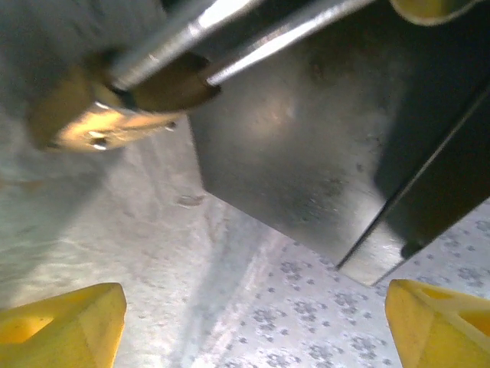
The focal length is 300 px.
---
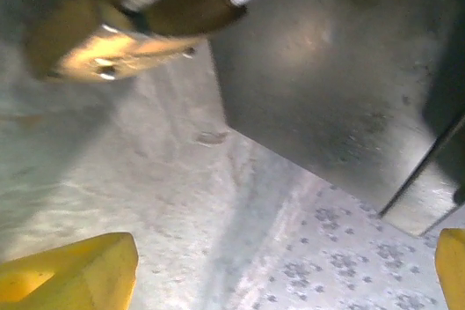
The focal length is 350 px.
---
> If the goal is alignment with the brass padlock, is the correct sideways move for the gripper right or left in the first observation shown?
left
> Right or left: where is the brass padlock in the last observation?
left
